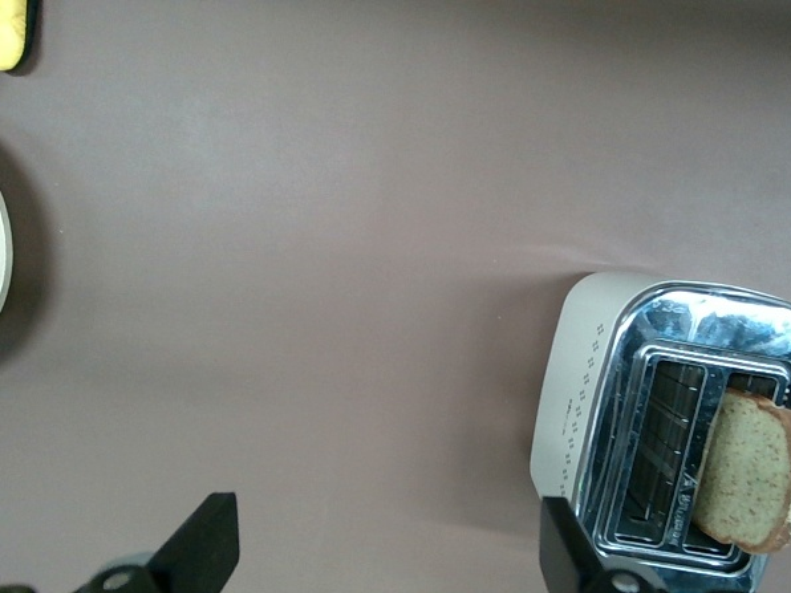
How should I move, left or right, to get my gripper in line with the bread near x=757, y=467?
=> right
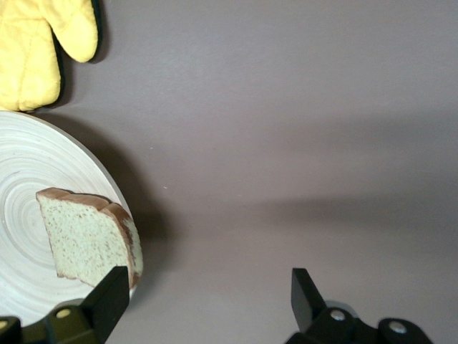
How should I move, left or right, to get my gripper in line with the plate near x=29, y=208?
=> left
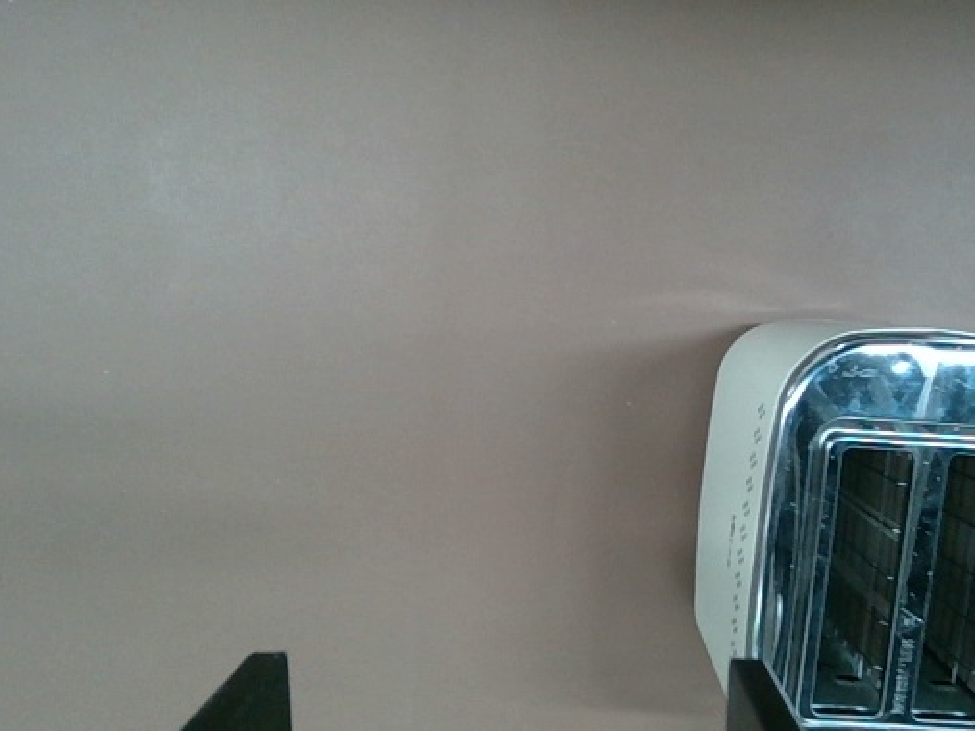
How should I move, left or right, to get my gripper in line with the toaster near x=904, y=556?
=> right
